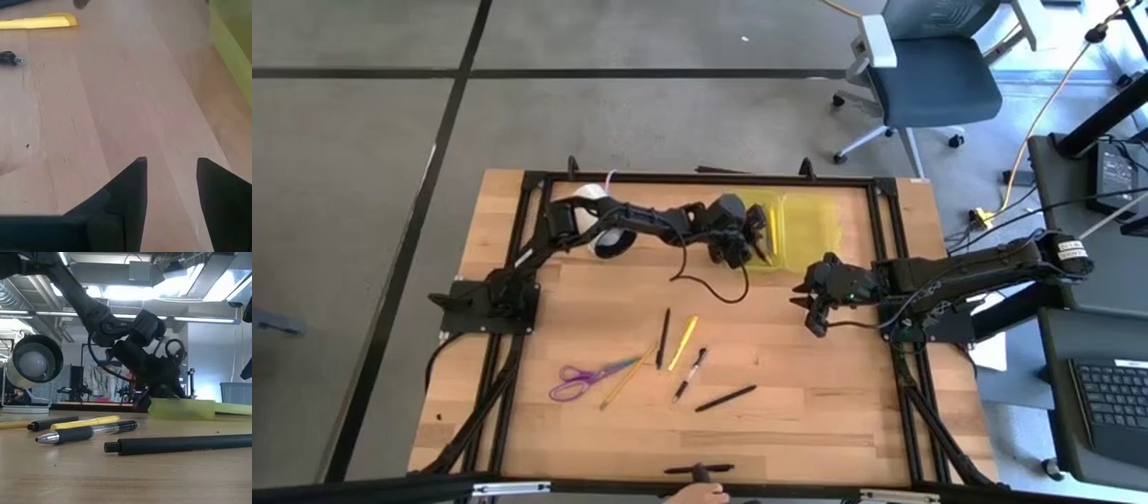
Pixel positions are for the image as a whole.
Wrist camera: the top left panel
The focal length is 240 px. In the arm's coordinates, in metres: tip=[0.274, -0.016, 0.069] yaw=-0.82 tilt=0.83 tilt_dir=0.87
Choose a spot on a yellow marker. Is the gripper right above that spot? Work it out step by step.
Yellow marker: pixel (20, 22)
Going straight down, the gripper lands at: (178, 201)
Gap right in the picture ≈ -0.167 m
Gap up in the picture ≈ 0.197 m
Picture right, in the arm's axes = (cos(yaw), sin(yaw)) = (cos(-0.82), sin(-0.82)) = (0.682, -0.731)
Picture up, in the arm's axes = (-sin(yaw), cos(yaw)) = (0.731, 0.682)
Move = gap right · picture right + gap up · picture up = -0.167 · (0.682, -0.731) + 0.197 · (0.731, 0.682) = (0.030, 0.256) m
Target = tip + move = (0.274, -0.016) + (0.030, 0.256) = (0.304, 0.240) m
Distance to move = √(0.030² + 0.256²) = 0.258 m
Lined up (within 0.02 m)? 0.258 ≥ 0.02, so no
